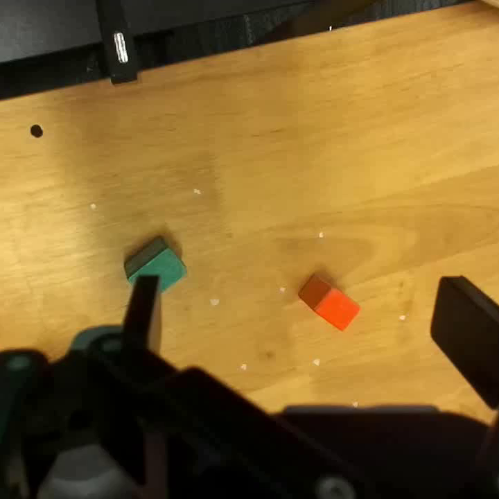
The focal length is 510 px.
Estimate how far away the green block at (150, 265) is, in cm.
42.1
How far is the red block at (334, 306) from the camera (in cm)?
43.1
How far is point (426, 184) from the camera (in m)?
0.456
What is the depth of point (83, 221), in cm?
39.8
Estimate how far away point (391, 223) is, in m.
0.458
